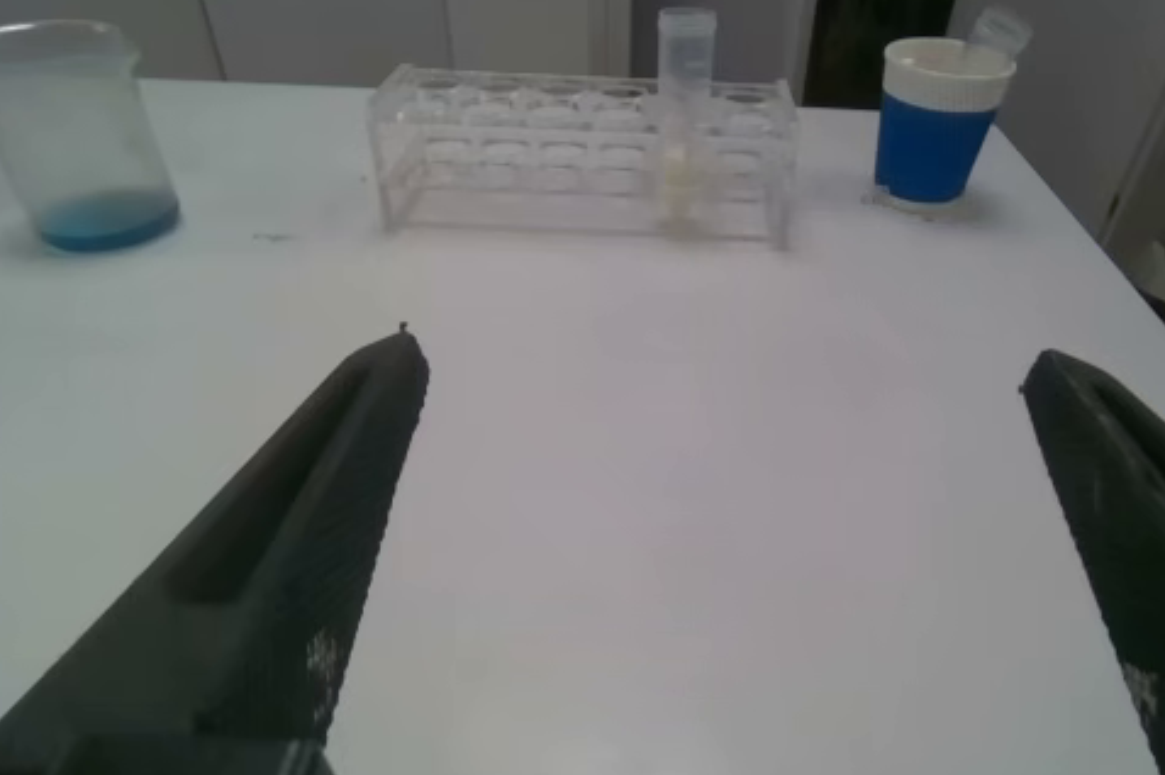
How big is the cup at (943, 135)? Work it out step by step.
True span ≈ 10.4 cm
Opposite edges: (937, 208), (952, 40)
Span in the image = √((952 − 937)² + (208 − 40)²) = 169 px
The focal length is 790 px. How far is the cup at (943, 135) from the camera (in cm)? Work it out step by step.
Distance = focal length × true span / span in the image = 790 × 10.4 / 169 = 48.6 cm
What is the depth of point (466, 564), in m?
0.28
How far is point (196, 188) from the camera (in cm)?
50.2
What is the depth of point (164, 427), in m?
0.33
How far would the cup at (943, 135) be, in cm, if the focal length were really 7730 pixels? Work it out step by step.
Distance = focal length × true span / span in the image = 7730 × 10.4 / 169 = 475.7 cm
